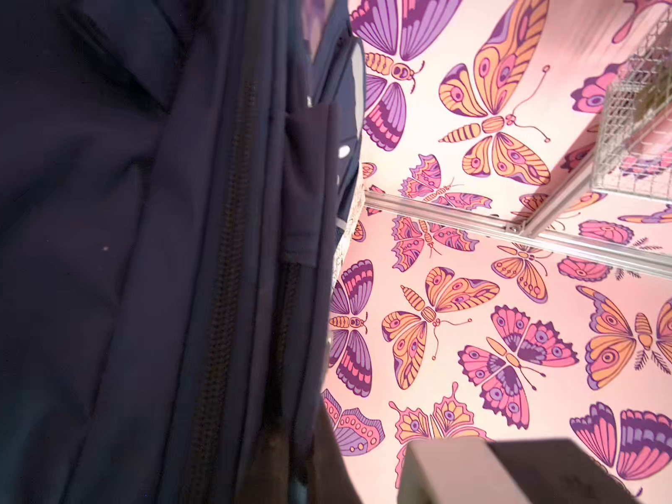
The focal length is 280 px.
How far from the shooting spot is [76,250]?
6.5cm

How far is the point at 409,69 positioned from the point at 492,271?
511mm

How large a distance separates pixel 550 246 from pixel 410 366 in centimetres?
43.4

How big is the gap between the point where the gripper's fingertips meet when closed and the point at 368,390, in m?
0.683

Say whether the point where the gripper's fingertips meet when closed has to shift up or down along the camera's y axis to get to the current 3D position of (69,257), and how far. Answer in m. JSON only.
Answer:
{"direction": "up", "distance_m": 0.048}

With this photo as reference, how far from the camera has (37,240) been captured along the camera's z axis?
0.199ft

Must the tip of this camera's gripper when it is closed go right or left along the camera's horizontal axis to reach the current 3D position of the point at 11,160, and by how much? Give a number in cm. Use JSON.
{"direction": "left", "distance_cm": 6.2}

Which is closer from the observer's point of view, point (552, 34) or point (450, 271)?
point (552, 34)

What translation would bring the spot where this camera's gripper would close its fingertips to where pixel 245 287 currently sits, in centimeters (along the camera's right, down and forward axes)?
(-1.3, -3.9, -1.4)

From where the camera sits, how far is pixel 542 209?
0.674 meters

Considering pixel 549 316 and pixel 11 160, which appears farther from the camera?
pixel 549 316

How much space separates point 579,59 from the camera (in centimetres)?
41.8

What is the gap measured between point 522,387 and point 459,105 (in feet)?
1.878

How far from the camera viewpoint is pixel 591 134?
51.0cm

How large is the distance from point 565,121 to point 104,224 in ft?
2.073

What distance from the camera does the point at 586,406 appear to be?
663 mm

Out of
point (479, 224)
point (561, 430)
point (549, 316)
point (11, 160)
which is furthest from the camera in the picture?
point (479, 224)

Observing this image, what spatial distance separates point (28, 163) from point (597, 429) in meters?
0.899

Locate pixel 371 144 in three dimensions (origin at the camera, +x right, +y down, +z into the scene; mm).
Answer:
(78, -237, 677)

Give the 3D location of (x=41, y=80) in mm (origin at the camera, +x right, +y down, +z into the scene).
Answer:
(-74, -40, 60)

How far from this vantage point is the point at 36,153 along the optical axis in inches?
2.34

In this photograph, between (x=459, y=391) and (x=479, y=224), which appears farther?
(x=479, y=224)

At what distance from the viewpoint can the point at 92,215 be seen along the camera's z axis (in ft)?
0.222

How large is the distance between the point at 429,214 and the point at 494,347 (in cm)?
34.2

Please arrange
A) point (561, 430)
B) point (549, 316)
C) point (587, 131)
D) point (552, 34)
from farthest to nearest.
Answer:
point (549, 316)
point (561, 430)
point (587, 131)
point (552, 34)

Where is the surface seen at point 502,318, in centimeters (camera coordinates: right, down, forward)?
(38.6, 14.6, 73.5)

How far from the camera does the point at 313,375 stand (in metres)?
0.083
